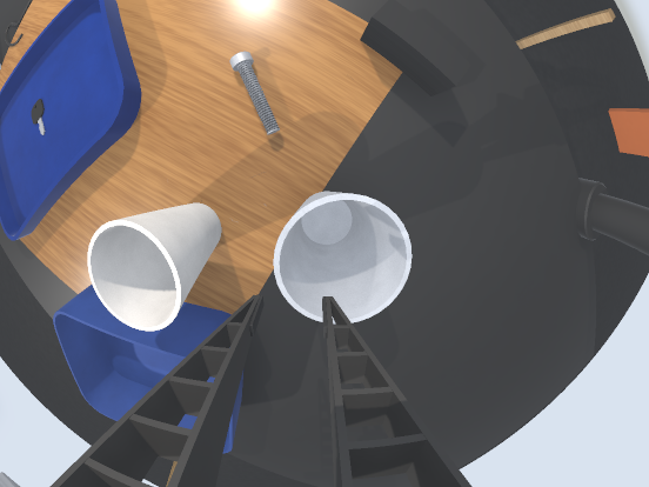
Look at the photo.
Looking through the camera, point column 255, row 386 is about 291 millimeters away.
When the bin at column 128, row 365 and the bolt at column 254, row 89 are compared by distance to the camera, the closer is the bolt.
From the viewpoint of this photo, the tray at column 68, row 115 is 168 millimeters away.
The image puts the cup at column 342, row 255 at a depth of 212 millimeters.
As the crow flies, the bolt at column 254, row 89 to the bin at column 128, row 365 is 374 millimeters.
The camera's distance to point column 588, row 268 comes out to 292 millimeters.
